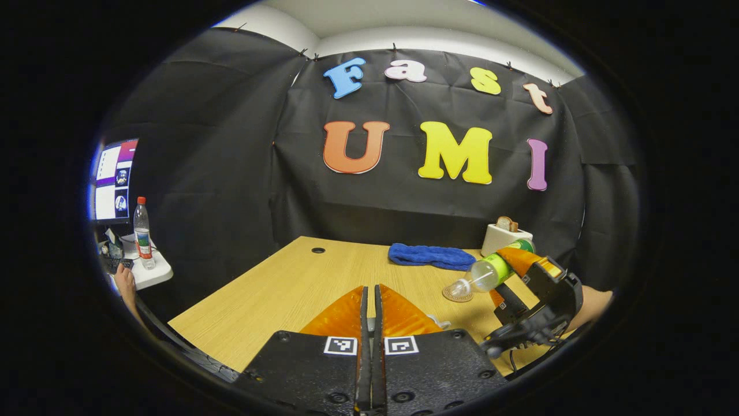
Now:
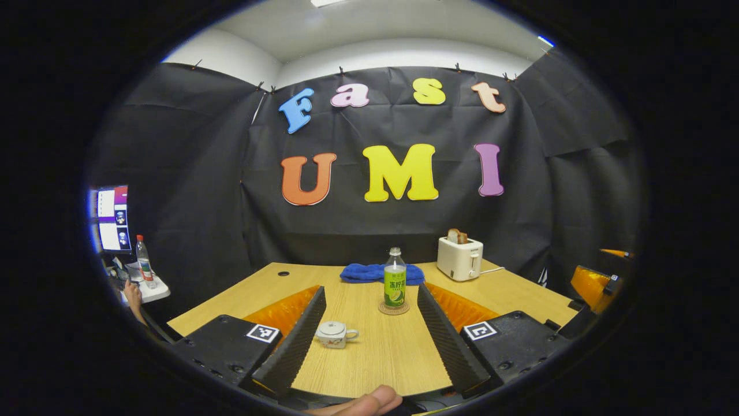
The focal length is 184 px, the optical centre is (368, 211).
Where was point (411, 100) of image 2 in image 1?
[469, 85]
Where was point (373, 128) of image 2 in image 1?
[431, 104]
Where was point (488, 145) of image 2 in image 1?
[538, 142]
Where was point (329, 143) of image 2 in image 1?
[381, 112]
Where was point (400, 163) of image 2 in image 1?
[458, 142]
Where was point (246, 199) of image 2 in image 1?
[278, 162]
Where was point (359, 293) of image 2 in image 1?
[414, 277]
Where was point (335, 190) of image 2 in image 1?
[386, 161]
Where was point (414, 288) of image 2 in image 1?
[468, 273]
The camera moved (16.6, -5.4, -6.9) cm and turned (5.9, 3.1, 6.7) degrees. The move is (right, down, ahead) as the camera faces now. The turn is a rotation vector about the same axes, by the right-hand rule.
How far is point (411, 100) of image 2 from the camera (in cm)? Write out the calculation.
In image 1: (469, 85)
Lens distortion: too large to triangulate
Depth ≈ 79.3 cm
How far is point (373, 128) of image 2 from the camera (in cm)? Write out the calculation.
In image 1: (431, 104)
Lens distortion: too large to triangulate
Depth ≈ 82.7 cm
